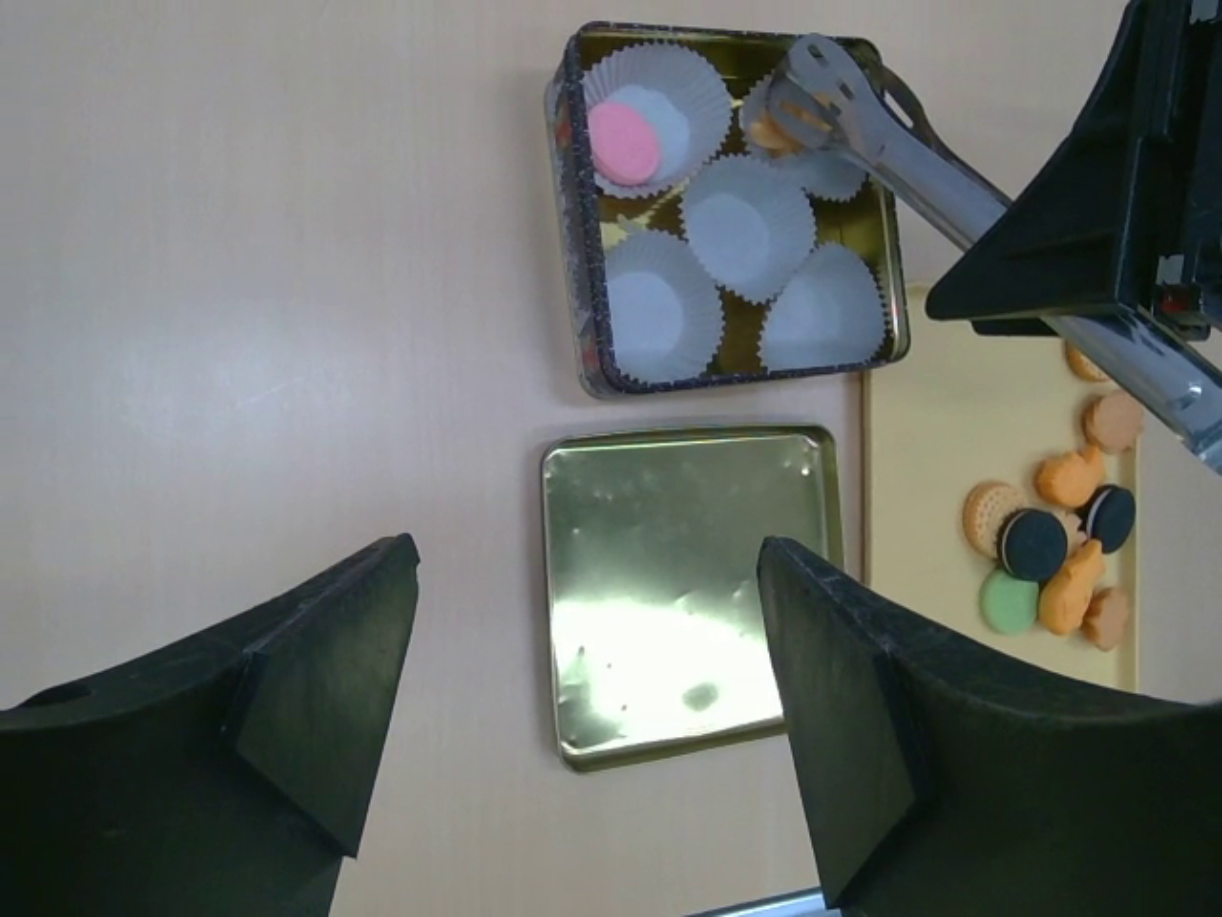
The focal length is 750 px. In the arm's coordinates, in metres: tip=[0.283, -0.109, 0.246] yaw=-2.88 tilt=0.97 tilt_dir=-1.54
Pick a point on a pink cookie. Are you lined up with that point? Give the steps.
Pink cookie: at (625, 144)
Going straight down, the gripper lands at: (455, 520)
Offset right in the image ≈ 0.079 m
Offset up in the image ≈ 0.187 m
Image right, in the arm's axes = (cos(yaw), sin(yaw)) = (cos(-2.88), sin(-2.88)) = (-0.966, -0.259)
Image up, in the arm's axes = (-sin(yaw), cos(yaw)) = (0.259, -0.966)
Move = offset right × image right + offset up × image up = 0.079 × (-0.966, -0.259) + 0.187 × (0.259, -0.966) = (-0.028, -0.201) m
New position = tip + move = (0.283, -0.109) + (-0.028, -0.201) = (0.255, -0.310) m
Distance to move = √((-0.028)² + (-0.201)²) = 0.203 m
Lined up (within 0.02 m)? 0.203 ≥ 0.02, so no
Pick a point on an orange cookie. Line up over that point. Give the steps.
Orange cookie: at (995, 501)
Going straight down, the gripper lands at: (455, 520)
Offset right in the image ≈ 0.330 m
Offset up in the image ≈ 0.007 m
Image right, in the arm's axes = (cos(yaw), sin(yaw)) = (cos(-2.88), sin(-2.88)) = (-0.966, -0.259)
Image up, in the arm's axes = (-sin(yaw), cos(yaw)) = (0.259, -0.966)
Move = offset right × image right + offset up × image up = 0.330 × (-0.966, -0.259) + 0.007 × (0.259, -0.966) = (-0.317, -0.092) m
New position = tip + move = (0.283, -0.109) + (-0.317, -0.092) = (-0.034, -0.201) m
Distance to move = √((-0.317)² + (-0.092)²) = 0.330 m
Lined up already (within 0.02 m)? 0.330 ≥ 0.02, so no
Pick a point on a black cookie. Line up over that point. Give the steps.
Black cookie: at (1033, 543)
Going straight down, the gripper lands at: (455, 520)
Offset right in the image ≈ 0.348 m
Offset up in the image ≈ -0.020 m
Image right, in the arm's axes = (cos(yaw), sin(yaw)) = (cos(-2.88), sin(-2.88)) = (-0.966, -0.259)
Image up, in the arm's axes = (-sin(yaw), cos(yaw)) = (0.259, -0.966)
Move = offset right × image right + offset up × image up = 0.348 × (-0.966, -0.259) + (-0.020) × (0.259, -0.966) = (-0.341, -0.071) m
New position = tip + move = (0.283, -0.109) + (-0.341, -0.071) = (-0.058, -0.180) m
Distance to move = √((-0.341)² + (-0.071)²) = 0.348 m
Lined up already (within 0.02 m)? 0.348 ≥ 0.02, so no
